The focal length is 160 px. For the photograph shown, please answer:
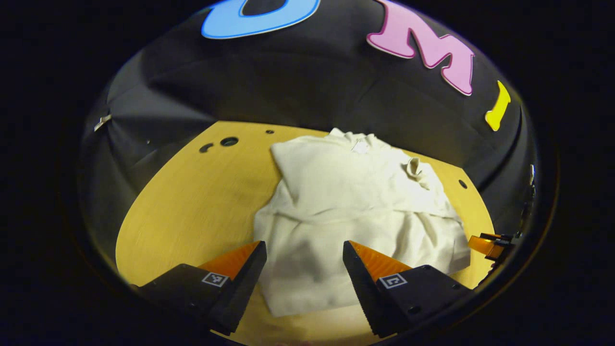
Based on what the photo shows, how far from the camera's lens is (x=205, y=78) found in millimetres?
286

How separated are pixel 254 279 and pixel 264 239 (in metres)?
0.111

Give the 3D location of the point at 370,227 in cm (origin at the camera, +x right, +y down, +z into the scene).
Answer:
(10.4, 9.6, 22.4)

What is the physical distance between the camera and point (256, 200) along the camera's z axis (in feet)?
0.844

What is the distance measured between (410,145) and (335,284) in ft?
1.714

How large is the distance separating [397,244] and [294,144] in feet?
1.030

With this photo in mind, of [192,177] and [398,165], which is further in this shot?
[398,165]

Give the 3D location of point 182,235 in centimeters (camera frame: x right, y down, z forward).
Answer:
(-20.8, 11.3, 17.7)

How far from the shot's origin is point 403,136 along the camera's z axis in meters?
0.419

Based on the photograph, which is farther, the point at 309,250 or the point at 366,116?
the point at 366,116

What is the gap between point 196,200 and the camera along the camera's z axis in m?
0.235

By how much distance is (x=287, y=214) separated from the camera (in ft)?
0.718

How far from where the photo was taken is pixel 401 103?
0.313m

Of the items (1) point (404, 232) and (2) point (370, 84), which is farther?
(2) point (370, 84)

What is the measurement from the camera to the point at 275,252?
0.610ft

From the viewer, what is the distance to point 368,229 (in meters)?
0.221

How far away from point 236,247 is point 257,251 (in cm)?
10.5

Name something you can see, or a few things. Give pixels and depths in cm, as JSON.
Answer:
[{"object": "small white neck label", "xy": [359, 146], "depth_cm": 40.8}, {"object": "shirt", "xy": [356, 216], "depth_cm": 23.5}]
